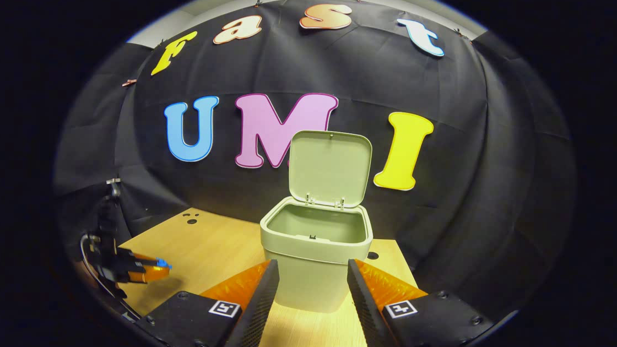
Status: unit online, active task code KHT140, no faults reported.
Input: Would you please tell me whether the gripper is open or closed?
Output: The gripper is open.
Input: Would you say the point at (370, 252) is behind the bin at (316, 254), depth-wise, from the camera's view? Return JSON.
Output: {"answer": true}
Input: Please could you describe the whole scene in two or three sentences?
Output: A pale green container with a raised lid stands on a light wooden tabletop, with the two gripper fingers in the foreground. Behind it hangs a black curtain decorated with large colourful letters spelling "Fast UMI". Another dark device with an orange part and a blue tip is visible at the left.
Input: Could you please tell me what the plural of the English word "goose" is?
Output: The plural of "goose" is "geese".
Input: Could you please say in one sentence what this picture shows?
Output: It shows a fisheye view from a gripper facing a small pale green bin with its lid up, on a wooden table in front of a dark curtain with colourful letters.
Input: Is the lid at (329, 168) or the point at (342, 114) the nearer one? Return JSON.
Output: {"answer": "lid at (329, 168)"}
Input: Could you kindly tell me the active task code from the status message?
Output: KHT140
